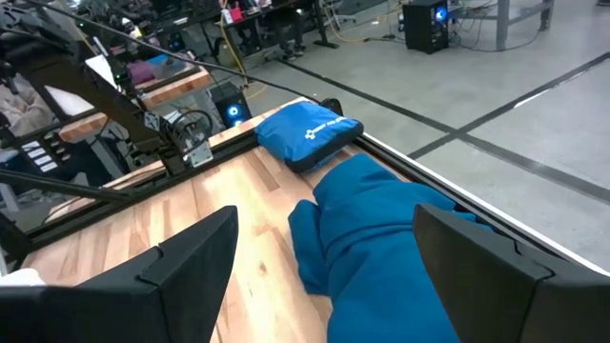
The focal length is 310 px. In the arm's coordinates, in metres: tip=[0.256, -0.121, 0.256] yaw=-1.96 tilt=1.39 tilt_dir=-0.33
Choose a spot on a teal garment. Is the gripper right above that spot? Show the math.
Teal garment: pixel (400, 239)
Where the gripper would land: below the image
Gap right in the image ≈ 0.040 m
Gap up in the image ≈ 0.161 m
Image right, in the arm's axes = (cos(yaw), sin(yaw)) = (cos(-1.96), sin(-1.96)) = (-0.379, -0.925)
Image up, in the arm's axes = (-sin(yaw), cos(yaw)) = (0.925, -0.379)
Move = gap right · image right + gap up · image up = 0.040 · (-0.379, -0.925) + 0.161 · (0.925, -0.379) = (0.134, -0.098) m
Goal = tip + move = (0.256, -0.121) + (0.134, -0.098) = (0.390, -0.219) m
Distance to move = √(0.134² + (-0.098)²) = 0.166 m
Lined up (within 0.02 m)? 0.166 ≥ 0.02, so no
